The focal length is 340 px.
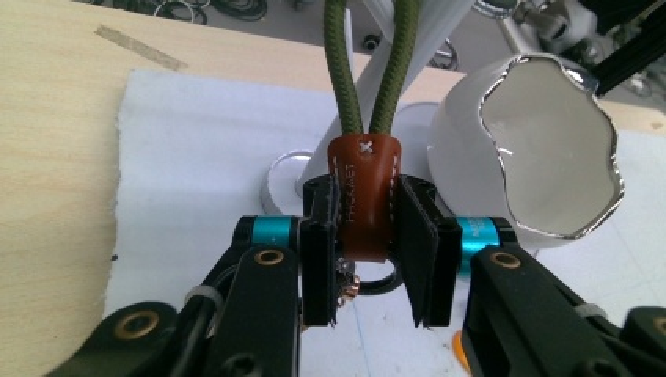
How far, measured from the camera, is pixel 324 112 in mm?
280

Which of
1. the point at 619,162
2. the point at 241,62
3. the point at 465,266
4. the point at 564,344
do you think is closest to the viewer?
the point at 564,344

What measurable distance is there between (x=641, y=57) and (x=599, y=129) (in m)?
1.278

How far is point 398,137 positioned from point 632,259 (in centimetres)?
29.4

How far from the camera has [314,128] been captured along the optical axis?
26.9 cm

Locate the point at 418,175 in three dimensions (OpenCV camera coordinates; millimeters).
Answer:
(67, -11, 269)

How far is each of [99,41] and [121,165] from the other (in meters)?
0.122

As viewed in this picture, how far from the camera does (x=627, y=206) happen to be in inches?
15.82

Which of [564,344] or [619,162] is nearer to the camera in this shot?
[564,344]

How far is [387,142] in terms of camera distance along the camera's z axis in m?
0.098

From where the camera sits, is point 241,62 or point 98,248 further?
point 241,62

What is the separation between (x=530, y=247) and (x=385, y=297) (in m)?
0.102

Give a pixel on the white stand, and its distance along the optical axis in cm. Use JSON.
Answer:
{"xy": [426, 51], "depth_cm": 10.7}

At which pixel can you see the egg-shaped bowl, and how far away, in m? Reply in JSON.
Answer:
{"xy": [542, 148], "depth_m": 0.275}

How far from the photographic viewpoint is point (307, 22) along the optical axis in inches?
54.19

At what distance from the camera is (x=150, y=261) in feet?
0.597

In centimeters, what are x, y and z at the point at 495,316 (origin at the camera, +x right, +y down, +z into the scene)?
(2.9, 2.3, 6.1)

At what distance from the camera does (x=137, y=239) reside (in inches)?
7.28

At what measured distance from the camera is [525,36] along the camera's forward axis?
80.60 inches
